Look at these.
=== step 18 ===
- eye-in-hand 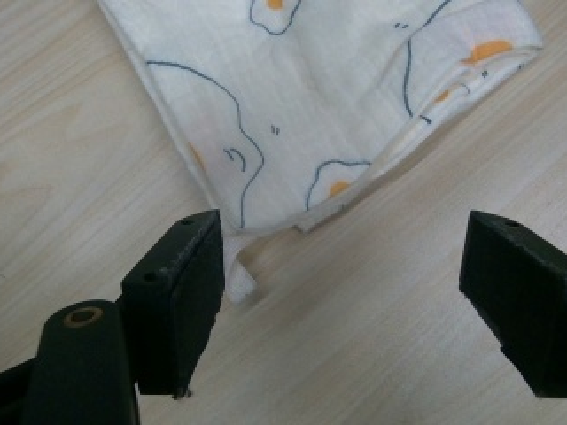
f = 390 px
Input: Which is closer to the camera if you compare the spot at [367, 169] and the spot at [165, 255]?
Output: Of the spot at [367, 169] and the spot at [165, 255], the lower depth value goes to the spot at [165, 255].
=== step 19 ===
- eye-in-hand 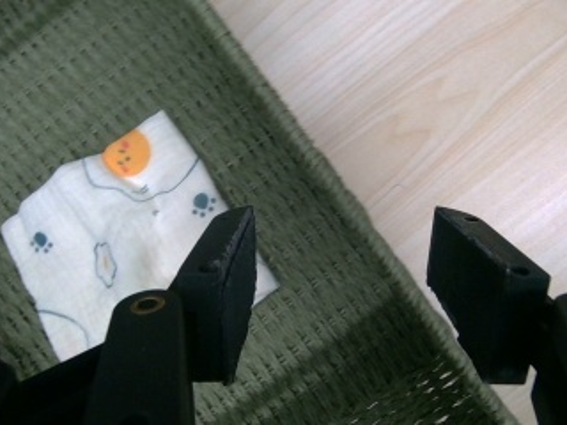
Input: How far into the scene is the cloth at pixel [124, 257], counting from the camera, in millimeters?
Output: The scene depth at the cloth at pixel [124, 257] is 252 mm.
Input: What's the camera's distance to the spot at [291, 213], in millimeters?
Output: The picture puts the spot at [291, 213] at a depth of 262 mm.
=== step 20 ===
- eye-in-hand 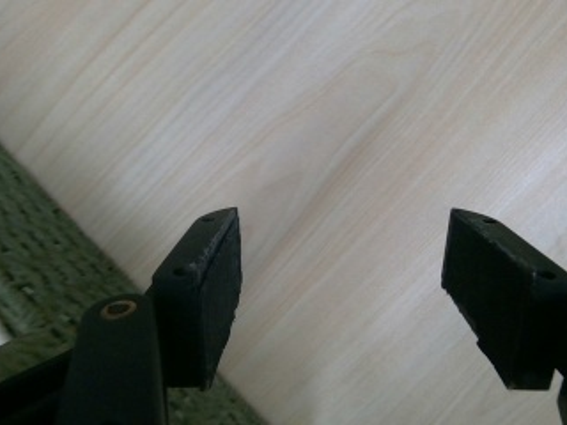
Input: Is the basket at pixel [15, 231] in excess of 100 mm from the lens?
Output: yep
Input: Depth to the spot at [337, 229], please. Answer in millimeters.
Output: From the lens, the spot at [337, 229] is about 216 mm away.
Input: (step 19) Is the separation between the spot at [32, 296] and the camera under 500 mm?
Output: yep
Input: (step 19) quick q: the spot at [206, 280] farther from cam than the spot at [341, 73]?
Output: nope
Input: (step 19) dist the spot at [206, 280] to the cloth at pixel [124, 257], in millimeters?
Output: Between the spot at [206, 280] and the cloth at pixel [124, 257], the distance is 199 mm.
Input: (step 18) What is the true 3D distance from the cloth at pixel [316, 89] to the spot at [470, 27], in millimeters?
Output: The spot at [470, 27] lies at a distance from the cloth at pixel [316, 89] of about 67 mm.
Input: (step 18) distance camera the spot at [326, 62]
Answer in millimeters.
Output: As far as I can tell, the spot at [326, 62] is 151 mm from the camera.
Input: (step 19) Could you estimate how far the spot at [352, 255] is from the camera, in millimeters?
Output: From the lens, the spot at [352, 255] is about 258 mm away.
